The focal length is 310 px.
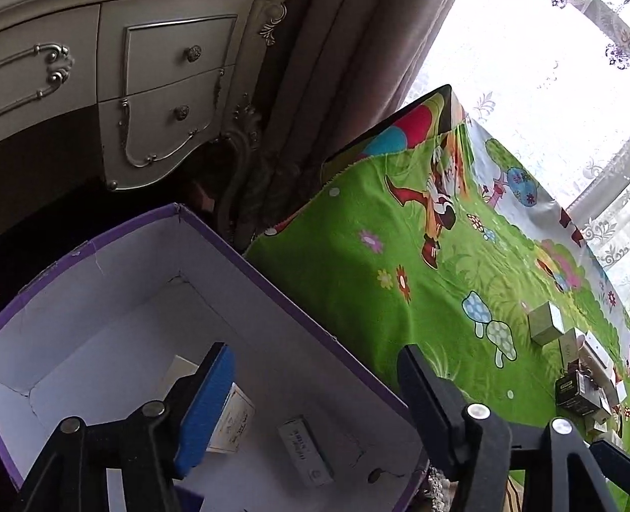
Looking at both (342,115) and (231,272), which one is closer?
(231,272)

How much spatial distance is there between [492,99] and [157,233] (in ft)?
2.413

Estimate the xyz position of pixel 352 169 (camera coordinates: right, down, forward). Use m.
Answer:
(0.035, -0.081, 0.284)

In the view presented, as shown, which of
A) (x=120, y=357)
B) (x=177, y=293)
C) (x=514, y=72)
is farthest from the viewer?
(x=514, y=72)

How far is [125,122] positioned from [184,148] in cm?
16.5

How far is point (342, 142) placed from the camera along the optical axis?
63.0 cm

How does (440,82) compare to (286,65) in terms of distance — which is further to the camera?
(440,82)

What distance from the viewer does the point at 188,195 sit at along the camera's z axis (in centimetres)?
106.0

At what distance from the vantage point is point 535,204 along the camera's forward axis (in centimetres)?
56.8

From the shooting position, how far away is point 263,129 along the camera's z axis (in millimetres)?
662

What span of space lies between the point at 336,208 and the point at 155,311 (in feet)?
0.699

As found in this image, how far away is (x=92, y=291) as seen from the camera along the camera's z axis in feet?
0.737

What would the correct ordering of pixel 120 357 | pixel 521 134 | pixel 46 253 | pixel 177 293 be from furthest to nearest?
pixel 46 253
pixel 521 134
pixel 177 293
pixel 120 357

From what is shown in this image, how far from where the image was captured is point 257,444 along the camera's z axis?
24.7 centimetres

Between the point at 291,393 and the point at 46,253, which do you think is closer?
the point at 291,393

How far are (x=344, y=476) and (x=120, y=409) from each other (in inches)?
8.80

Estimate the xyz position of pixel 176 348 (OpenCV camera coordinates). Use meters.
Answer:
(-0.139, 0.092, 0.281)

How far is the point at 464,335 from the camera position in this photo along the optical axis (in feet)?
0.921

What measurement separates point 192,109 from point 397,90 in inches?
15.97

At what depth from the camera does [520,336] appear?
1.049 feet

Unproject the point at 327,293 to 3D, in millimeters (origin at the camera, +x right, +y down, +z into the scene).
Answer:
(10, 30, 248)

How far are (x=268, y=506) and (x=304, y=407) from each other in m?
0.107

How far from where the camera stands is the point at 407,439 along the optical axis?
0.220 metres
